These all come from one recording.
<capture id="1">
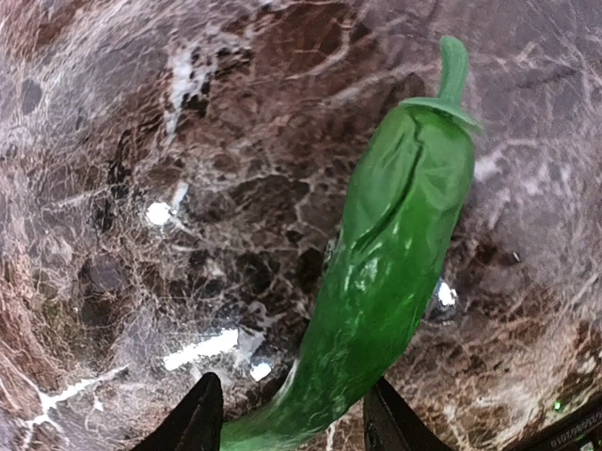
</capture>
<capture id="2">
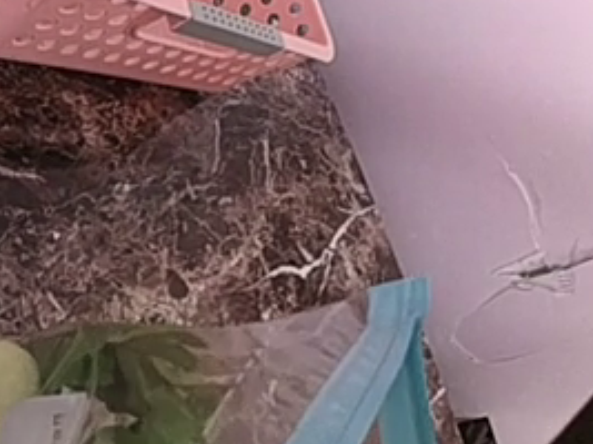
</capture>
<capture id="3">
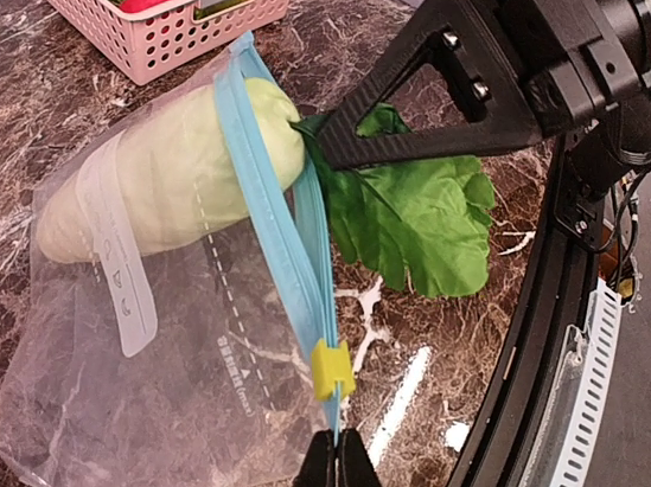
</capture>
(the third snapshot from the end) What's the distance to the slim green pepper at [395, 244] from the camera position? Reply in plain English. Depth: 6.5 centimeters.
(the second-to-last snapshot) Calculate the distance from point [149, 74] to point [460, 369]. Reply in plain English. About 45.2 centimeters.
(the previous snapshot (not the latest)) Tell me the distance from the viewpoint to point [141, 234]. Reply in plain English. I'd estimate 37.4 centimeters.
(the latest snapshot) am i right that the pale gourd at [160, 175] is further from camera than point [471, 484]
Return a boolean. False
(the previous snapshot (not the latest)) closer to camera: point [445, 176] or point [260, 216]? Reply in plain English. Point [260, 216] is nearer the lens.
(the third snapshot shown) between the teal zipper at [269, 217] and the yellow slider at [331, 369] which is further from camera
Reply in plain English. That would be the teal zipper.
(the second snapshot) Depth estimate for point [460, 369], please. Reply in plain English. 71.5 centimeters from the camera.
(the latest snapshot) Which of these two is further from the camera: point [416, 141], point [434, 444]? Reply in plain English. Point [434, 444] is the farther one.
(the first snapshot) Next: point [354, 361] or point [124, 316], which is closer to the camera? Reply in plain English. Pretty sure it's point [354, 361].
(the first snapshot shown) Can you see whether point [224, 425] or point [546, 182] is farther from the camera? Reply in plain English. The farther one is point [224, 425].
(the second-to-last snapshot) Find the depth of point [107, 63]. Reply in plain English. Looks like 36.9 centimeters.
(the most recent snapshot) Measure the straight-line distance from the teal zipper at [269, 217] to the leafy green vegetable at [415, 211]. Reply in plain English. ~5.3 centimeters
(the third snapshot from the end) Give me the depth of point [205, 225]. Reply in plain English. It's 9.8 centimeters away.
